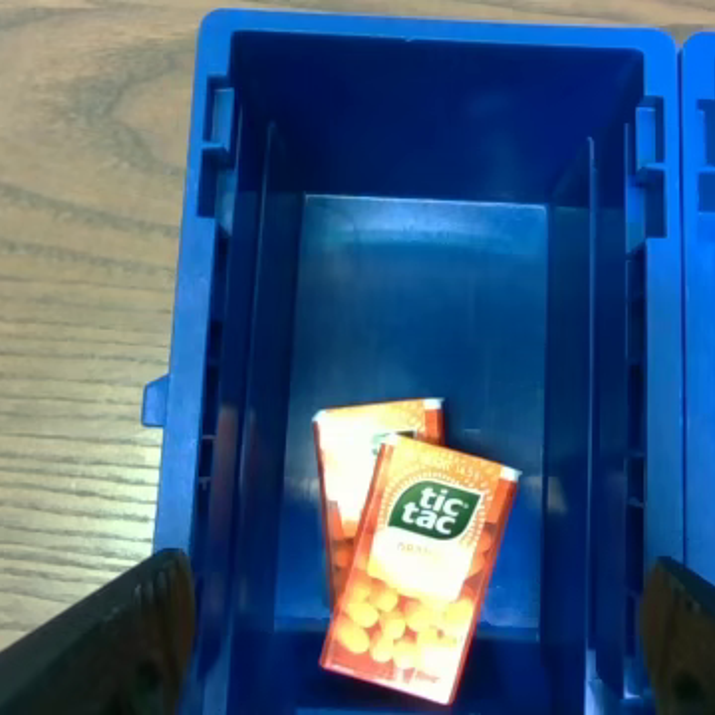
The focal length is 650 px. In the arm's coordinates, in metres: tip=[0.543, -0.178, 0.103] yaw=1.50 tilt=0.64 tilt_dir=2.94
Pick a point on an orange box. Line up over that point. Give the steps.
Orange box: at (441, 495)
Spot straight below the gripper: (395, 545)
Error right in the image ≈ 0.011 m
Error up in the image ≈ 0.013 m
Image right, in the arm's axes = (cos(yaw), sin(yaw)) = (cos(1.50), sin(1.50)) = (0.071, 0.997)
Image up, in the arm's axes = (-sin(yaw), cos(yaw)) = (-0.997, 0.071)
Move = error right * image right + error up * image up = 0.011 * (0.071, 0.997) + 0.013 * (-0.997, 0.071) = (-0.012, 0.012) m
Target = tip + move = (0.543, -0.178) + (-0.012, 0.012) = (0.531, -0.166) m
Distance to move = sqrt((-0.012)^2 + 0.012^2) = 0.017 m
Lined up to begin with (within 0.02 m)? 0.017 < 0.02, so yes
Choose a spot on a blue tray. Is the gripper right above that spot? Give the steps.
Blue tray: at (463, 195)
Spot straight below the gripper: (395, 545)
Error right in the image ≈ 0.019 m
Error up in the image ≈ 0.105 m
Image right, in the arm's axes = (cos(yaw), sin(yaw)) = (cos(1.50), sin(1.50)) = (0.071, 0.997)
Image up, in the arm's axes = (-sin(yaw), cos(yaw)) = (-0.997, 0.071)
Move = error right * image right + error up * image up = 0.019 * (0.071, 0.997) + 0.105 * (-0.997, 0.071) = (-0.103, 0.026) m
Target = tip + move = (0.543, -0.178) + (-0.103, 0.026) = (0.440, -0.152) m
Distance to move = sqrt((-0.103)^2 + 0.026^2) = 0.106 m
Lined up (within 0.02 m)? 0.106 >= 0.02, so no
